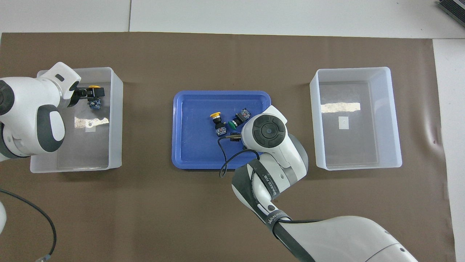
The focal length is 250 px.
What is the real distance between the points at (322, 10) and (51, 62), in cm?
103.6
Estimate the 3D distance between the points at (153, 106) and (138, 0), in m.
0.419
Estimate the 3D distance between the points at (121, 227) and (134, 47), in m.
0.636
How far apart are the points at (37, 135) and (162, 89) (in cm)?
42.6
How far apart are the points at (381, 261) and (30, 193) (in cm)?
101.8
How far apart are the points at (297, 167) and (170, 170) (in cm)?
47.7
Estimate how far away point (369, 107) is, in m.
0.893
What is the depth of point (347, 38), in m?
0.931
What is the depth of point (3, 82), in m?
0.498
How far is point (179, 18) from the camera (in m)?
0.939
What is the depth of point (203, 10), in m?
0.946
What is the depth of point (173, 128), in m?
0.854
